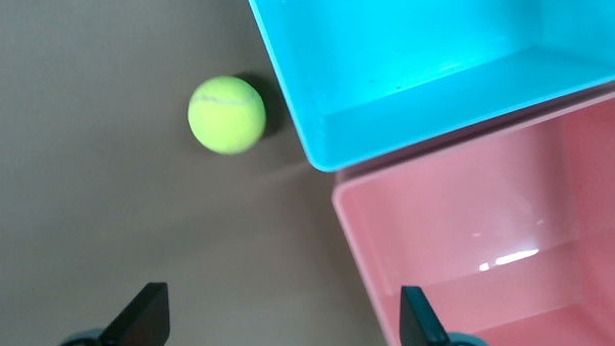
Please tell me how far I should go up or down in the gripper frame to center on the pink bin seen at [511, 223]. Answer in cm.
down 5.5 cm
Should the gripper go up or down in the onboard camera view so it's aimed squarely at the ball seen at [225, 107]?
up
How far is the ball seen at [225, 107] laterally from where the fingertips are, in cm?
left 6.1 cm
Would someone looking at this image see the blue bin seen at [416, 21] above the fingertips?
yes
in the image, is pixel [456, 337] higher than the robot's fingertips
no
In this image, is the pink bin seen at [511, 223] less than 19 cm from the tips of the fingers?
no
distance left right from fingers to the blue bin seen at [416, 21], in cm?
right 10.8 cm
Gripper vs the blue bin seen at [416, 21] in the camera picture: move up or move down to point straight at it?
up
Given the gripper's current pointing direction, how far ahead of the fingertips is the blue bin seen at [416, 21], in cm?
approx. 21.7 cm
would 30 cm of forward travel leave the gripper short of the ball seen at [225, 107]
no
